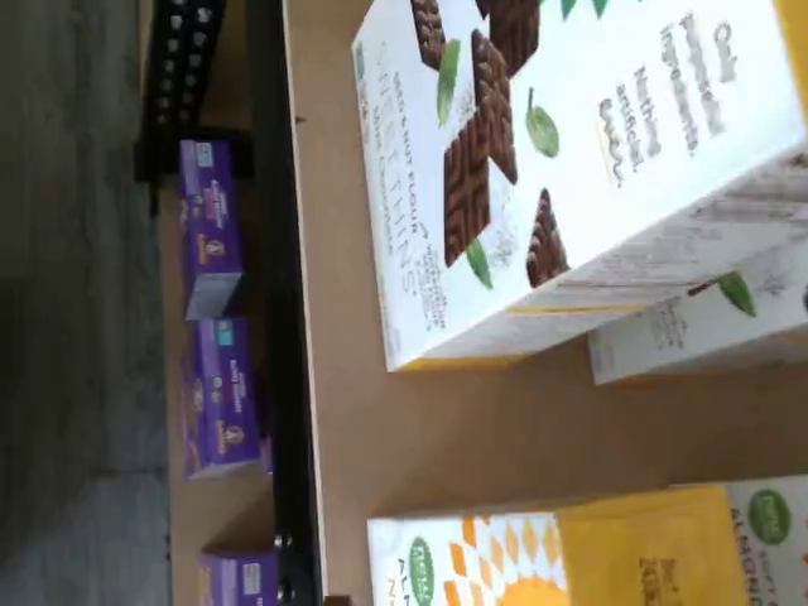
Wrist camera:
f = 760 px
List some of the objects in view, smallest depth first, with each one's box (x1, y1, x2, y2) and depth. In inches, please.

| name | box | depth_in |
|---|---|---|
| yellow and white box | [369, 487, 747, 606] | 6.3 |
| yellow and white box | [352, 0, 808, 370] | 7.3 |
| yellow and white box | [588, 242, 808, 385] | 9.6 |
| yellow and white box | [726, 476, 808, 606] | 11.1 |
| purple box | [198, 552, 279, 606] | 26.7 |
| purple box | [182, 318, 261, 478] | 27.9 |
| purple box | [179, 140, 242, 319] | 29.3 |

